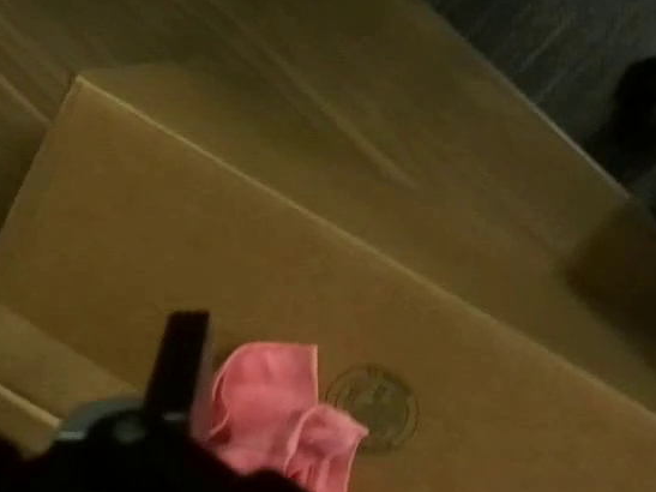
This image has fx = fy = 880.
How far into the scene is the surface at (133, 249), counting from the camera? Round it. 0.48 metres
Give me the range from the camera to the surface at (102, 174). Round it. 0.47 metres
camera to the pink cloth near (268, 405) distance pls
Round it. 0.45 metres
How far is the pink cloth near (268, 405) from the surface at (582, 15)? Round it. 1.16 metres
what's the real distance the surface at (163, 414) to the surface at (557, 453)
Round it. 0.39 metres
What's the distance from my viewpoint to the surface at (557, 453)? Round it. 0.47 metres
